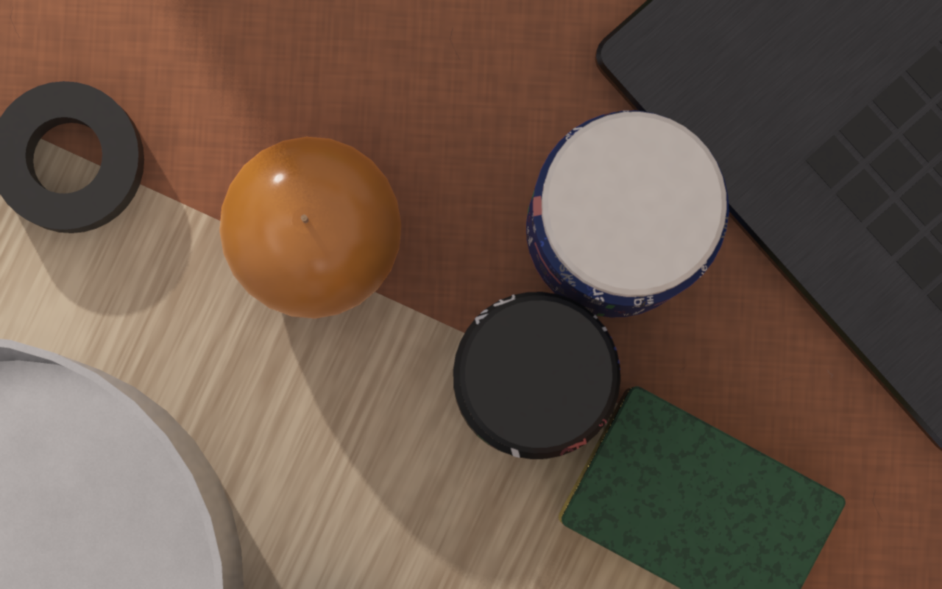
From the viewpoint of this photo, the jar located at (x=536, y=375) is 89.9 cm away.
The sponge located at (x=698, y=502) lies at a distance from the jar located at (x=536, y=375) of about 10.5 cm.
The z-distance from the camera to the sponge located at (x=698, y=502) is 96.0 cm.
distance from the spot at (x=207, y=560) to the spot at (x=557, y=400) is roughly 18.3 cm
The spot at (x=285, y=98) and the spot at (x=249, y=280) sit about 9.6 cm from each other.
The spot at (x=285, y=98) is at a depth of 100.5 cm.
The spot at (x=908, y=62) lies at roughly 99.5 cm from the camera.
